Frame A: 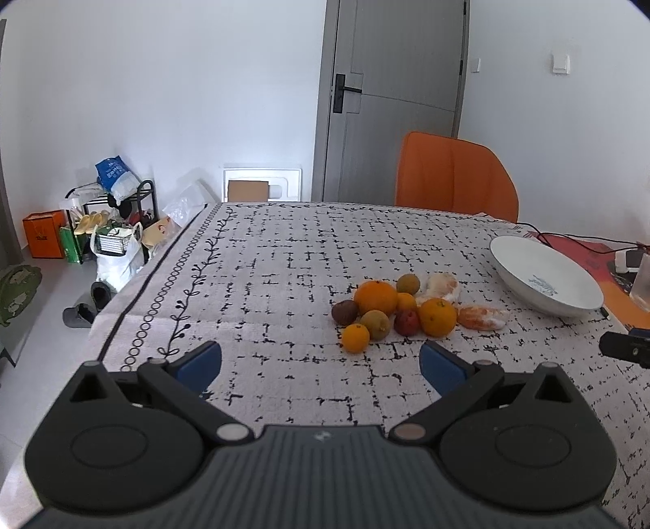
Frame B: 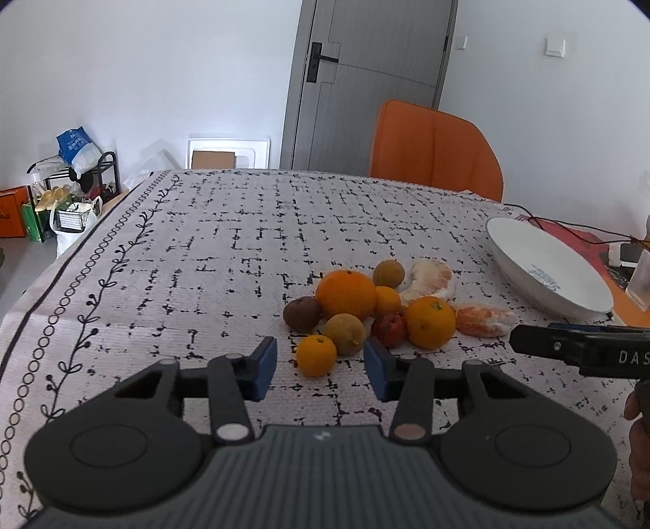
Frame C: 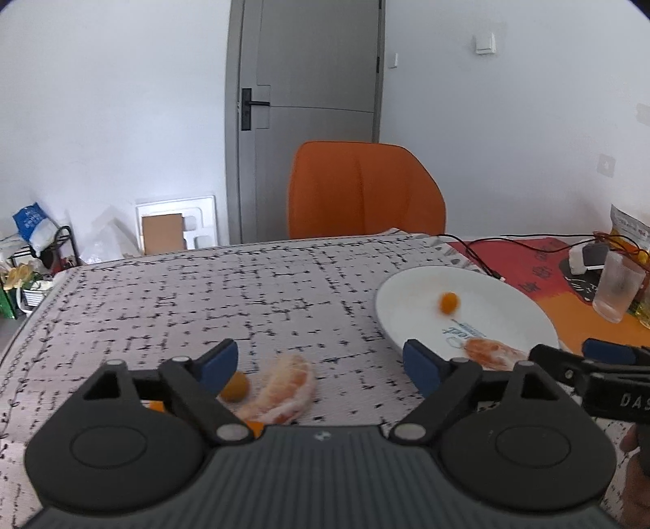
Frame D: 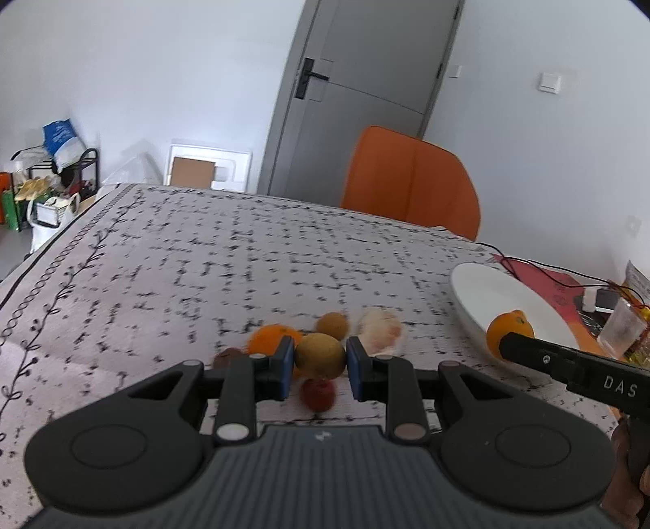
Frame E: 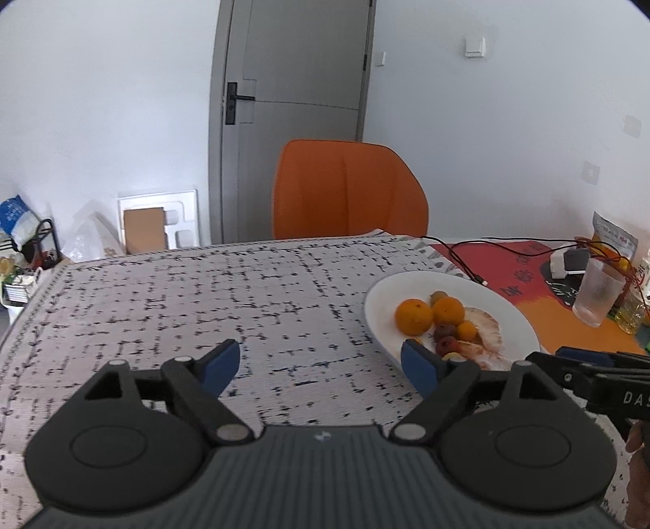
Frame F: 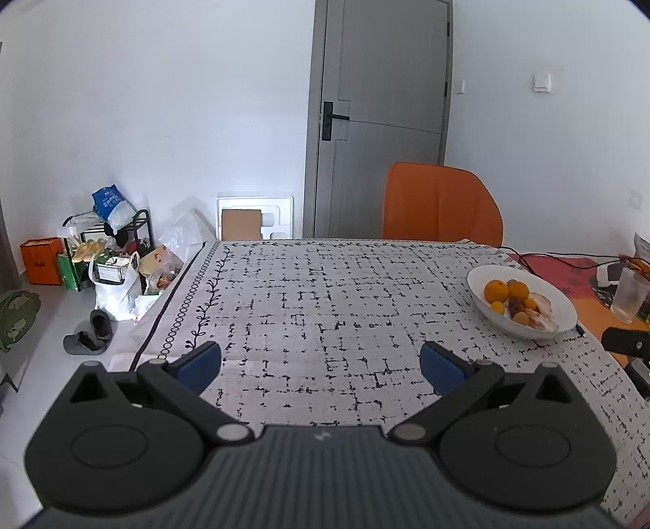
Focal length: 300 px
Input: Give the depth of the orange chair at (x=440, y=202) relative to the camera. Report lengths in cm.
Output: 93 cm
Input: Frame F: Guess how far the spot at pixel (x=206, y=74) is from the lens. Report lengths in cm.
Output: 138 cm
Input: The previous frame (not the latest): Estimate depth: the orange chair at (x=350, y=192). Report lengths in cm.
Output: 82 cm
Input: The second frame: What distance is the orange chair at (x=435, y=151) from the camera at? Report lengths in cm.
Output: 79 cm
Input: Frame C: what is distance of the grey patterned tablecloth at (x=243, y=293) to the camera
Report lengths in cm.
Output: 36 cm
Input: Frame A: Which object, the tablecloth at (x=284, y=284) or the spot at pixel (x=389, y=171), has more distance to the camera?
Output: The spot at pixel (x=389, y=171)
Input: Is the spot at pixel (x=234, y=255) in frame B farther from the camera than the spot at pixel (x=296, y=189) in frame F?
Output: No
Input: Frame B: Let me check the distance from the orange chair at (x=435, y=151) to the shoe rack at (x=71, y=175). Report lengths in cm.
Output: 183 cm
